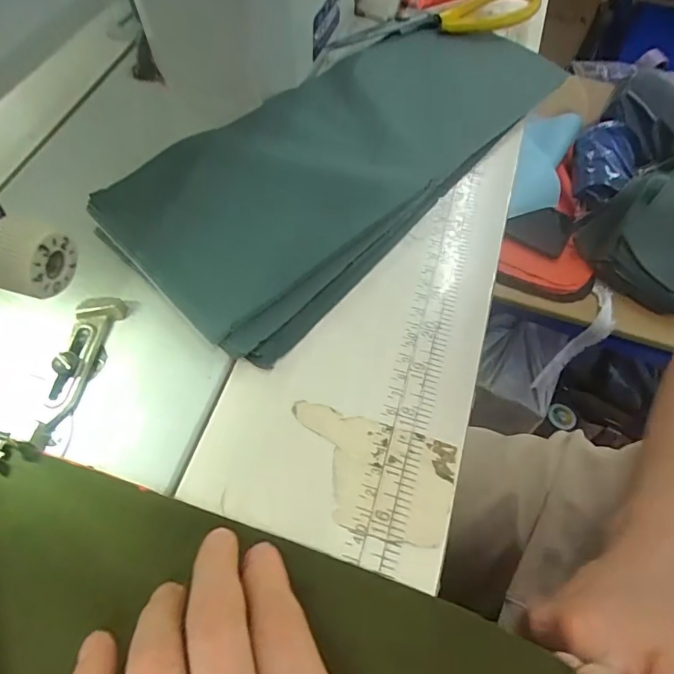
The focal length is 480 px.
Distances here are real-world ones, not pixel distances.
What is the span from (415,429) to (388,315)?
65 millimetres

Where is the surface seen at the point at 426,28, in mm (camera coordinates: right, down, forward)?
(70, -243, 380)

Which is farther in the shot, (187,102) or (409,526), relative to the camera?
(187,102)

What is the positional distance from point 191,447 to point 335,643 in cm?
10.4

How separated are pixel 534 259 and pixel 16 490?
55.0cm

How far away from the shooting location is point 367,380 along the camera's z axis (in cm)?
24.8

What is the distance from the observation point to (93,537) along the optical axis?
0.199 m

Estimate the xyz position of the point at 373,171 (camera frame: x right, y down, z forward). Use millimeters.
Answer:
(23, -105, 306)

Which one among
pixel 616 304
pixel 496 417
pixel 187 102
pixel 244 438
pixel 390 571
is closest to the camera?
pixel 390 571

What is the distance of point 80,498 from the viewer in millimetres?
207

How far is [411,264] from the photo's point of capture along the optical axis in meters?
0.287

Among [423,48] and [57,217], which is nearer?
[423,48]

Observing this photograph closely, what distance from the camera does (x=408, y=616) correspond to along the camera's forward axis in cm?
19.8

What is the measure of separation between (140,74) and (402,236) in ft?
0.749

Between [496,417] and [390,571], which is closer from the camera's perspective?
[390,571]

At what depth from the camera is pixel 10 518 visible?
0.668ft

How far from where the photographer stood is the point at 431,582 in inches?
8.08

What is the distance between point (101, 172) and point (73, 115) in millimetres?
48

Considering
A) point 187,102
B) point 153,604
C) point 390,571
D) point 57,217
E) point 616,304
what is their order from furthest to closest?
point 616,304
point 57,217
point 187,102
point 390,571
point 153,604

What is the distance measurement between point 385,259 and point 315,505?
0.479ft

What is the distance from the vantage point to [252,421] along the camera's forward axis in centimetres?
23.7

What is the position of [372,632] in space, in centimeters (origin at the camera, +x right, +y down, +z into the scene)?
(1.4, 11.8, 19.3)

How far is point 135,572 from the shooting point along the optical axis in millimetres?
193
